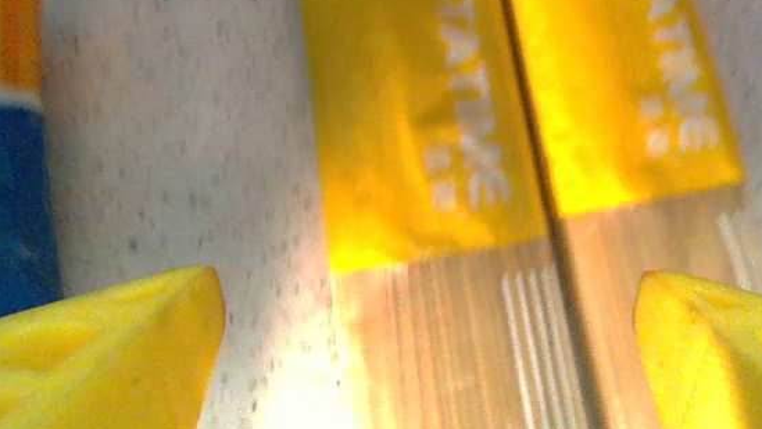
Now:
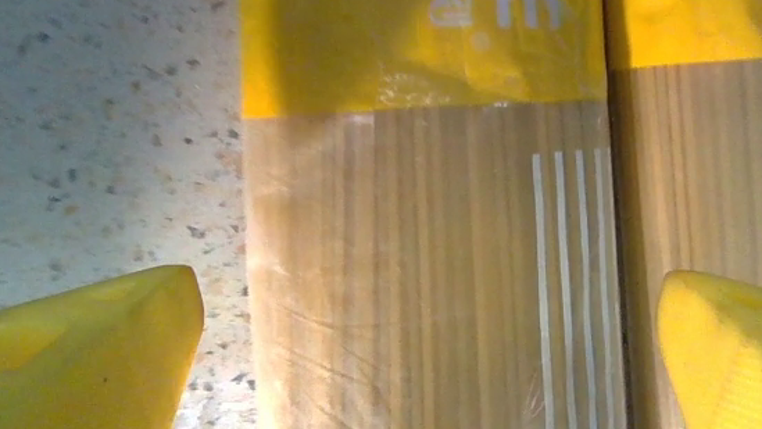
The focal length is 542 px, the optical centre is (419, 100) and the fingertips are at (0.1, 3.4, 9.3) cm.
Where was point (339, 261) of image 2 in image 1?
[395, 353]
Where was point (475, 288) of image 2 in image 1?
[477, 364]
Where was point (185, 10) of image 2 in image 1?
[289, 209]
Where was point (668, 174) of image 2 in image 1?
[593, 280]
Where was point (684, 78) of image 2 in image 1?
[593, 218]
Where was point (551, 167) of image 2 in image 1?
[515, 284]
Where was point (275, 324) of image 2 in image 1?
[361, 398]
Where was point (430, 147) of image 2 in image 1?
[441, 280]
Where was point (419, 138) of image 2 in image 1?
[434, 275]
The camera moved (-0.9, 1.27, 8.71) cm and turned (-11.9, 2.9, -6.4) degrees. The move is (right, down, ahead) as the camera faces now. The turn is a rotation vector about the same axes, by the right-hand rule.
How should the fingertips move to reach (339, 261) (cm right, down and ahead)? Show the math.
Same point in image 1: (395, 353)
Lens distortion: small
Without the rotation = (395, 353) rotated by (11.9, -2.9, 6.4) degrees = (350, 222)
Disparity in y = 222 - 261 = -39 px
Pixels from centre = 222 - 100 = 122 px
Depth = (focal length · move down - pixels from centre · move ahead) / disparity = (542 · 1.27 - 122 · 8.71) / (-39) = (688.34 - 1062.62) / (-39) = -374.28 / (-39) = 9.6 cm
Right of the camera = (x - centre x) · depth / focal length = (339 - 419) · 9.6 / 542 = -1.4 cm
Down from the camera = (y - centre y) · depth / focal length = (261 - 100) · 9.6 / 542 = 2.9 cm
Offset = (right, down, depth) - fingertips = (-1.4, 2.9, 9.6) - (0.1, 3.4, 9.3) = (-1.5, -0.5, 0.3) cm
Would the fingertips close on that exact spot? yes
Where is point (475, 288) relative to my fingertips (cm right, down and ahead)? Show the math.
Same point in image 1: (477, 364)
Lens distortion: small
Without the rotation = (477, 364) rotated by (11.9, -2.9, 6.4) degrees = (425, 238)
Disparity in x = 425 - 475 = -50 px
Pixels from centre = 425 - 419 = 6 px
Depth = (focal length · move right - pixels from centre · move ahead) / disparity = (542 · (-0.9) - 6 · 8.71) / (-50) = (-487.8 - 52.26) / (-50) = -540.06 / (-50) = 10.8 cm
Right of the camera = (x - centre x) · depth / focal length = (475 - 419) · 10.8 / 542 = 1.1 cm
Down from the camera = (y - centre y) · depth / focal length = (288 - 100) · 10.8 / 542 = 3.7 cm
Offset = (right, down, depth) - fingertips = (1.1, 3.7, 10.8) - (0.1, 3.4, 9.3) = (1.0, 0.3, 1.5) cm
Would the fingertips close on that exact spot? maybe
